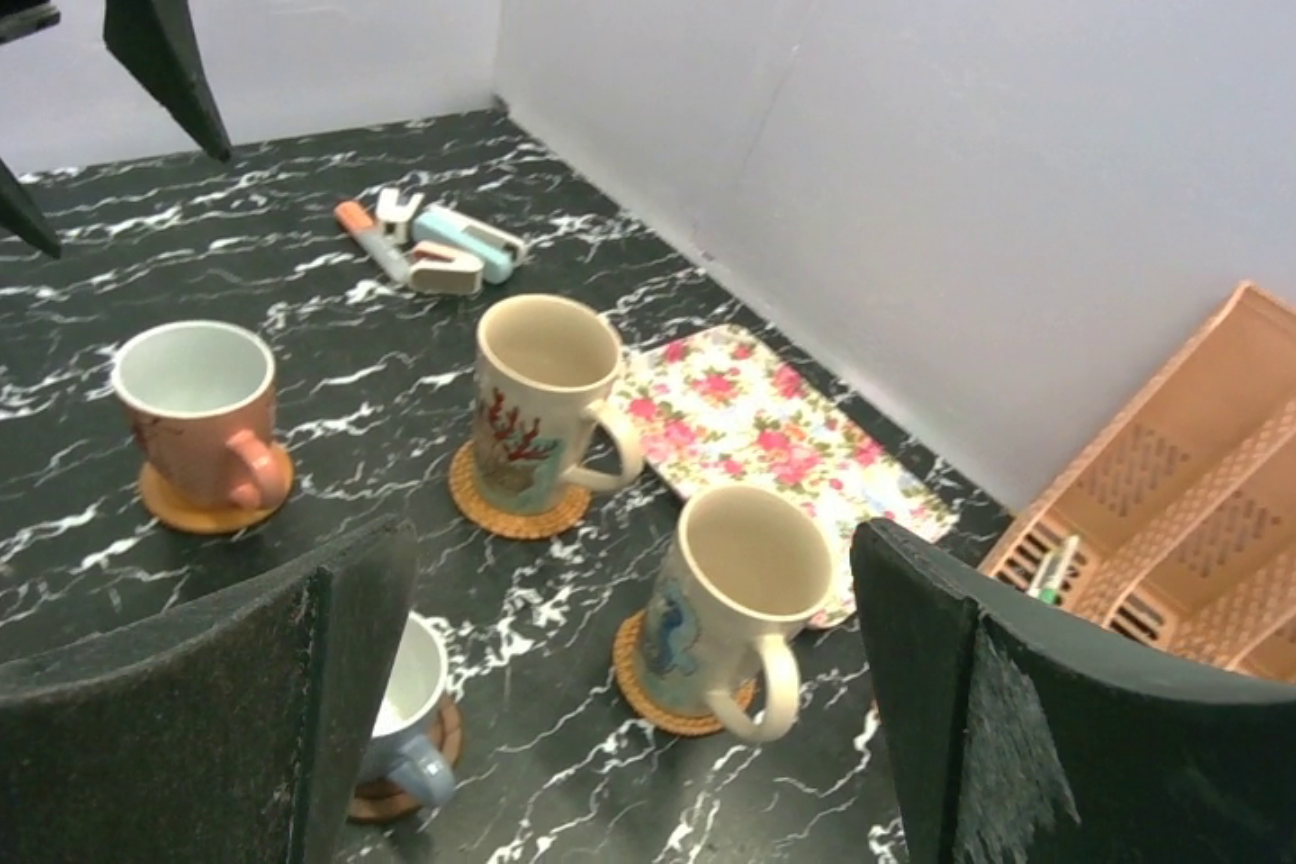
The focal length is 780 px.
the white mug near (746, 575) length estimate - 136 mm
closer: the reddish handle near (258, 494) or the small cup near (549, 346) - the reddish handle
